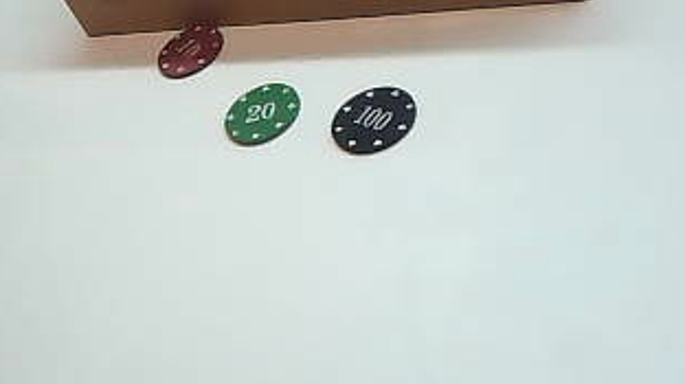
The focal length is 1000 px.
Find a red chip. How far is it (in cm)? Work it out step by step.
Pixel: (189, 49)
Endpoints: (161, 71), (217, 33)
Apparent size = sqrt((217 - 161)**2 + (71 - 33)**2) = 68 px
Physical size ~ 3.7 cm
Depth = focal length * physical size / apparent size = 1000 * 3.7 / 68 = 54.4 cm
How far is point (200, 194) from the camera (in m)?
0.459
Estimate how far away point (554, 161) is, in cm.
38.3
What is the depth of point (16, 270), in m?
0.480
